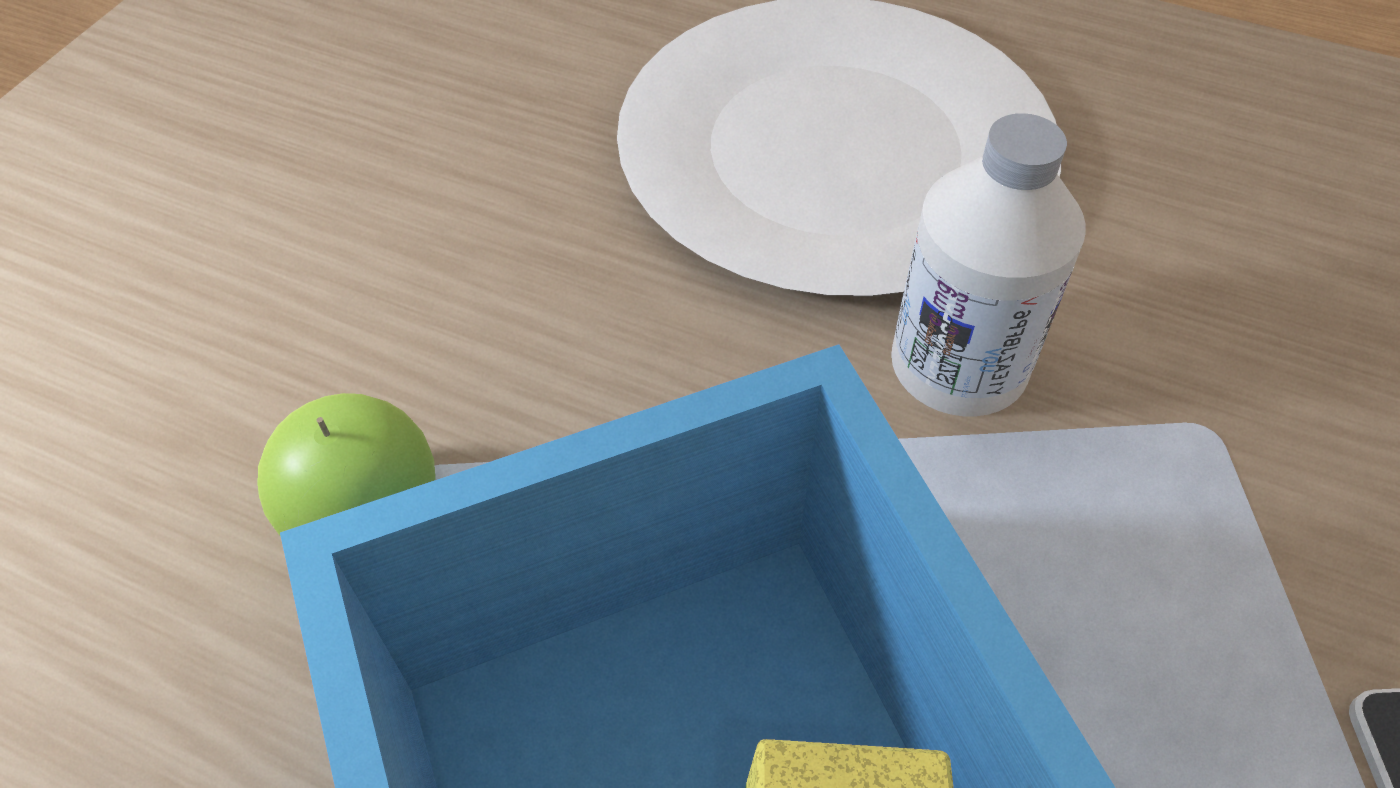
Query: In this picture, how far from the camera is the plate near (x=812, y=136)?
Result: It's 638 millimeters away.
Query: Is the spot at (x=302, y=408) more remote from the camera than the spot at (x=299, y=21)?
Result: no
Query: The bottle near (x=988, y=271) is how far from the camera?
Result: I'd estimate 449 millimeters.
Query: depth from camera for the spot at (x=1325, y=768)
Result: 429 millimeters or so.
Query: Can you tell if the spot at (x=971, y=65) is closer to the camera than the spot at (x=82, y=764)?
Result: no
